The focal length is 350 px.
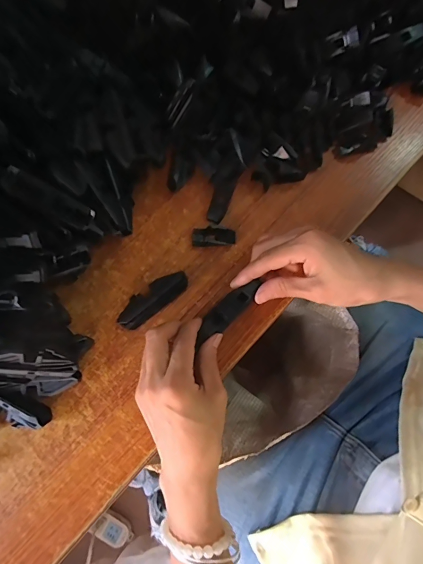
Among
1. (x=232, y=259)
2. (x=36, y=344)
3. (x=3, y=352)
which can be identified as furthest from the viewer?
(x=232, y=259)

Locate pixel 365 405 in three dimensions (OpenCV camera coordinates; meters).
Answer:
(0.176, 0.141, 0.403)

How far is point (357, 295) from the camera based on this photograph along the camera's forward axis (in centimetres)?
28.0

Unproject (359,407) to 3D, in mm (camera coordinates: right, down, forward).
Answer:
(170, 144, 403)

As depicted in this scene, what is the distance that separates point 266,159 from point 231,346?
187mm

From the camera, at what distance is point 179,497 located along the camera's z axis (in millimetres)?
271

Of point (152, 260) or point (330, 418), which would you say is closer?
point (152, 260)

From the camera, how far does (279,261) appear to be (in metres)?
0.29

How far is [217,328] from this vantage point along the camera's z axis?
1.028ft

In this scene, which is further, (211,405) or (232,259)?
(232,259)

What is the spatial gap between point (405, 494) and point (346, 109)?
0.36 meters

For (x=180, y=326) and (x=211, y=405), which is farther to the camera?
(x=180, y=326)

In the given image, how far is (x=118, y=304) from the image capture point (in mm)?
335

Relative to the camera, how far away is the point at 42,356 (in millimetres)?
280

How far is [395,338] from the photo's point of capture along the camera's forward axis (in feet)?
1.39

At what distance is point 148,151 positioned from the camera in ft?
1.07

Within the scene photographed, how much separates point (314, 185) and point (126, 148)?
0.623ft

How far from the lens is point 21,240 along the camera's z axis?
0.885 ft

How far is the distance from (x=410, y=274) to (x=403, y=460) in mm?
165

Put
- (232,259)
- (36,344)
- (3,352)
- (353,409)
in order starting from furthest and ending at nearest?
(353,409)
(232,259)
(36,344)
(3,352)

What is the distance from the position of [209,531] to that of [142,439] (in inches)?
3.47

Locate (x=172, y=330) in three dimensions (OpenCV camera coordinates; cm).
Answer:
(-3.3, 4.1, 29.6)

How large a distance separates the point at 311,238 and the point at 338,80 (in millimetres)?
195
